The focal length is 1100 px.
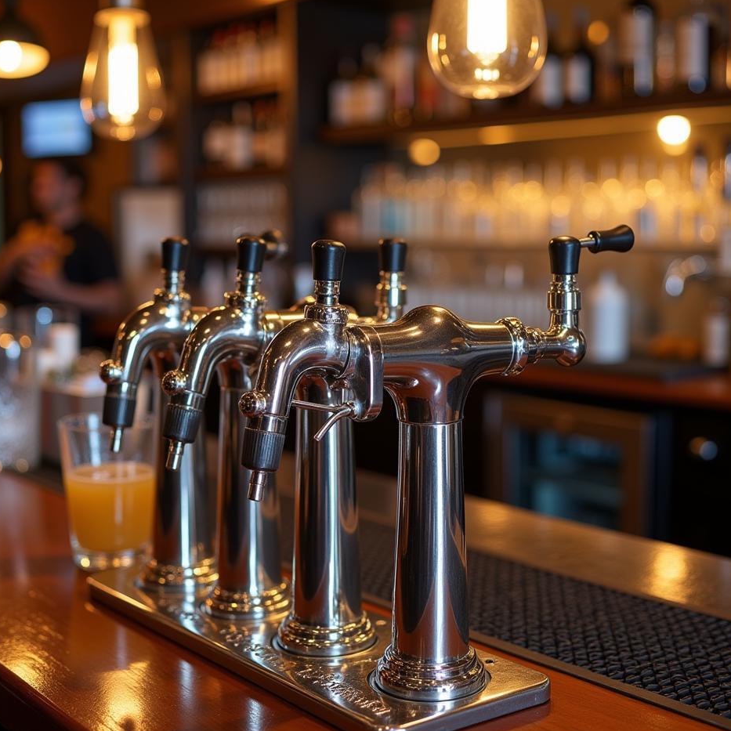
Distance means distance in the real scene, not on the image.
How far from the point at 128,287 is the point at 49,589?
4836 millimetres

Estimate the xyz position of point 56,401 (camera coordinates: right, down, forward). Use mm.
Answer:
(-538, 63, 1911)

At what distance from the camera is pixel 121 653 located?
1.01 metres

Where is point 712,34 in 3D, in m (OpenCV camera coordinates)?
(0.99, -0.94, 3.15)

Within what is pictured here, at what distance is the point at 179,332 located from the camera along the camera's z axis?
3.56 feet

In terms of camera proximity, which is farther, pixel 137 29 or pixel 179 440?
pixel 137 29

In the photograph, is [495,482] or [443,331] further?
[495,482]

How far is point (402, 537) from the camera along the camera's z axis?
0.88 m

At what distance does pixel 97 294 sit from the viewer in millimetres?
4996

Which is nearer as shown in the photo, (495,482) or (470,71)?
(470,71)

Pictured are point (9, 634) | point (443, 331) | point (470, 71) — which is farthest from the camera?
point (470, 71)

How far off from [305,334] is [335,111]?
3400 millimetres

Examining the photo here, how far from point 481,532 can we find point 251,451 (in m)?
0.71

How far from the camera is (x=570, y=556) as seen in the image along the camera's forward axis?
4.39ft

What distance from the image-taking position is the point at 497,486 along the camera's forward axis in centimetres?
331

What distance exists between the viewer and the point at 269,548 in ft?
3.51

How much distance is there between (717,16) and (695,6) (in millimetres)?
100

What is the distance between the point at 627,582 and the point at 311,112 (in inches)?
125

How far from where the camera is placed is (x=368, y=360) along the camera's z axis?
82 cm

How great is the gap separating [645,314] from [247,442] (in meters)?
3.08

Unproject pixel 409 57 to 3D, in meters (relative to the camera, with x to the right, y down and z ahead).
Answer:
(0.15, -1.09, 3.89)

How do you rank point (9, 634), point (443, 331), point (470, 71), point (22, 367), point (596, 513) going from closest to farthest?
1. point (443, 331)
2. point (9, 634)
3. point (470, 71)
4. point (22, 367)
5. point (596, 513)

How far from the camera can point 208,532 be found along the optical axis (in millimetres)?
1180
